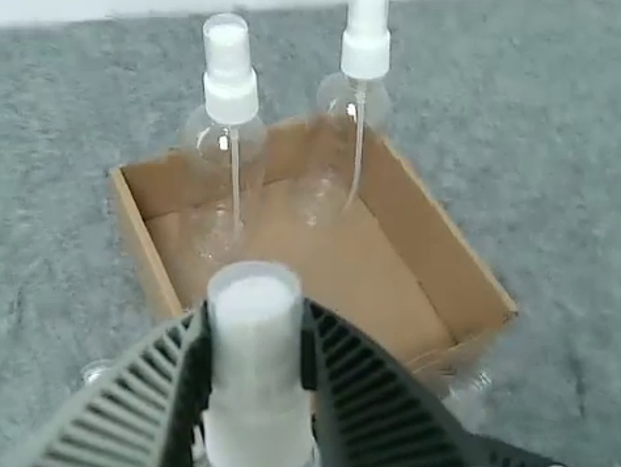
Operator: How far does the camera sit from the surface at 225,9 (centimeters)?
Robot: about 57.5 centimetres
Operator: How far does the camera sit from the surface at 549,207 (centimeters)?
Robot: about 45.5 centimetres
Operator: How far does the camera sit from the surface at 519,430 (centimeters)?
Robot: about 36.2 centimetres
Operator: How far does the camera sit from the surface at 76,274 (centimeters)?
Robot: about 38.4 centimetres
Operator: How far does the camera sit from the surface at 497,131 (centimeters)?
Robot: about 48.9 centimetres
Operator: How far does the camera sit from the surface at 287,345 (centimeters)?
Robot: about 12.7 centimetres
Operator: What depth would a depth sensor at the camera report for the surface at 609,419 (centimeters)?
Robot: about 37.5 centimetres
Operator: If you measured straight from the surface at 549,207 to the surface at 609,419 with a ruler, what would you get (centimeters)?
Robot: about 15.7 centimetres
